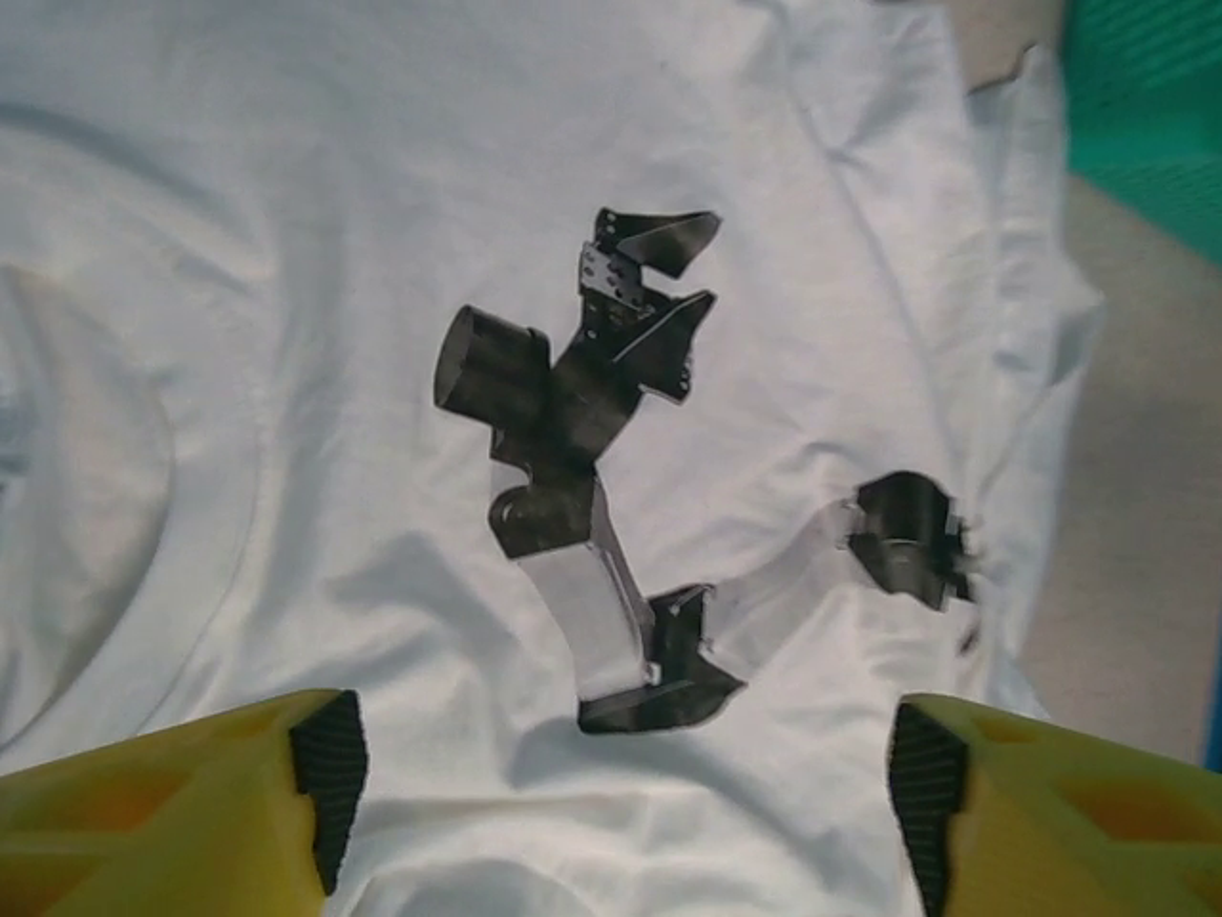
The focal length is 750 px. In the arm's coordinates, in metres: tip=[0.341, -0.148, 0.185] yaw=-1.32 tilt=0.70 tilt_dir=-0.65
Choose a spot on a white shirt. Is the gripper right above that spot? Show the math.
White shirt: at (287, 287)
Going straight down, the gripper lands at: (335, 538)
Error right in the picture ≈ -0.013 m
Error up in the picture ≈ 0.078 m
Picture right, in the arm's axes = (cos(yaw), sin(yaw)) = (cos(-1.32), sin(-1.32)) = (0.248, -0.969)
Picture up, in the arm's axes = (-sin(yaw), cos(yaw)) = (0.969, 0.248)
Move = error right * picture right + error up * picture up = -0.013 * (0.248, -0.969) + 0.078 * (0.969, 0.248) = (0.072, 0.032) m
Goal = tip + move = (0.341, -0.148) + (0.072, 0.032) = (0.413, -0.116) m
Distance to move = sqrt(0.072^2 + 0.032^2) = 0.079 m
Lined up (within 0.02 m)? 0.079 >= 0.02, so no
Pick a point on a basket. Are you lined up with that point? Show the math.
Basket: at (1146, 96)
Going straight down, the gripper lands at: (335, 538)
Error right in the picture ≈ 0.374 m
Error up in the picture ≈ 0.195 m
Picture right, in the arm's axes = (cos(yaw), sin(yaw)) = (cos(-1.32), sin(-1.32)) = (0.248, -0.969)
Picture up, in the arm's axes = (-sin(yaw), cos(yaw)) = (0.969, 0.248)
Move = error right * picture right + error up * picture up = 0.374 * (0.248, -0.969) + 0.195 * (0.969, 0.248) = (0.282, -0.314) m
Goal = tip + move = (0.341, -0.148) + (0.282, -0.314) = (0.623, -0.462) m
Distance to move = sqrt(0.282^2 + (-0.314)^2) = 0.422 m
Lined up (within 0.02 m)? 0.422 >= 0.02, so no
